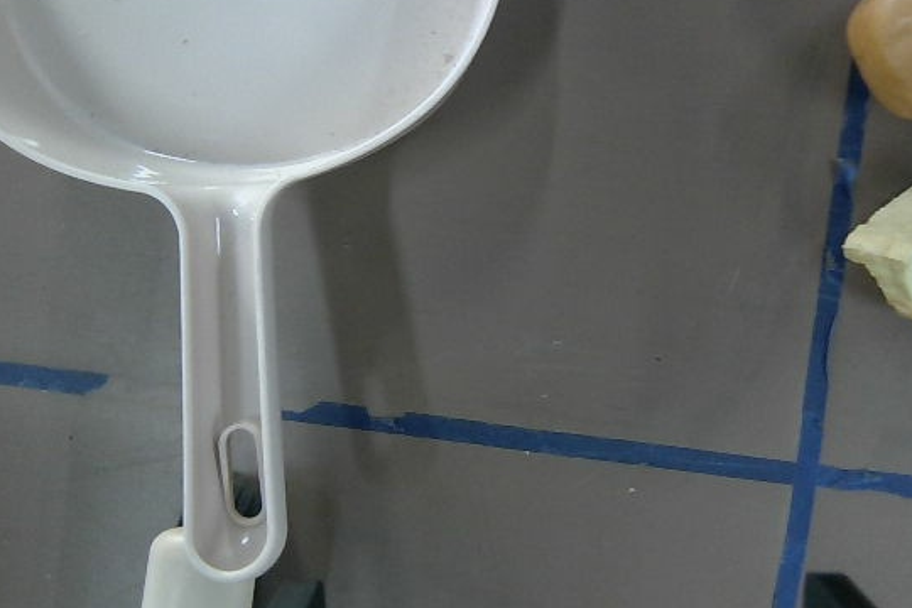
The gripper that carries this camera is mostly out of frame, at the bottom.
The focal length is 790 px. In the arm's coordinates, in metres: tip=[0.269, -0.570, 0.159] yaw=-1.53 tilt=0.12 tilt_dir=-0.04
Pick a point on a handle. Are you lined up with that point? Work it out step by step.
Handle: pixel (232, 418)
Spot straight below the gripper: (526, 449)
Error right in the picture ≈ -0.100 m
Error up in the picture ≈ 0.026 m
Picture right, in the arm's axes = (cos(yaw), sin(yaw)) = (cos(-1.53), sin(-1.53)) = (0.041, -0.999)
Picture up, in the arm's axes = (-sin(yaw), cos(yaw)) = (0.999, 0.041)
Move = error right × picture right + error up × picture up = -0.100 × (0.041, -0.999) + 0.026 × (0.999, 0.041) = (0.022, 0.101) m
Target = tip + move = (0.269, -0.570) + (0.022, 0.101) = (0.291, -0.469) m
Length of the move = √(0.022² + 0.101²) = 0.103 m
Lined up (within 0.02 m)? 0.103 ≥ 0.02, so no
